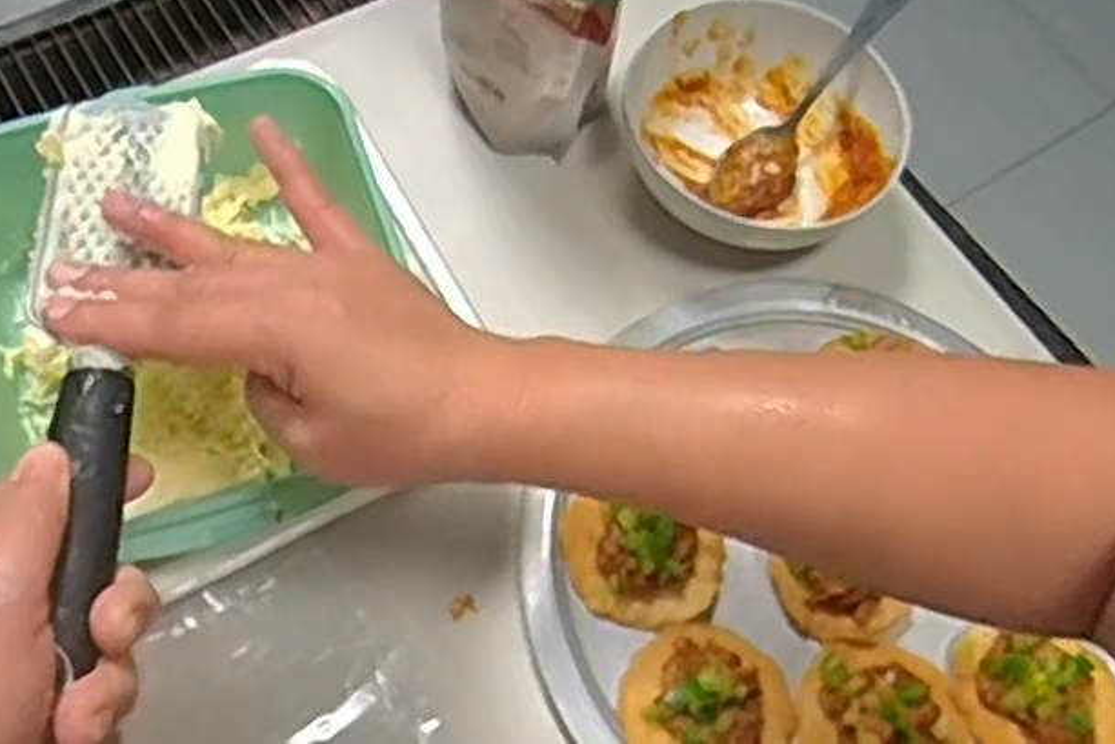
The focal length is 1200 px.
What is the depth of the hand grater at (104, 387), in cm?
40.8
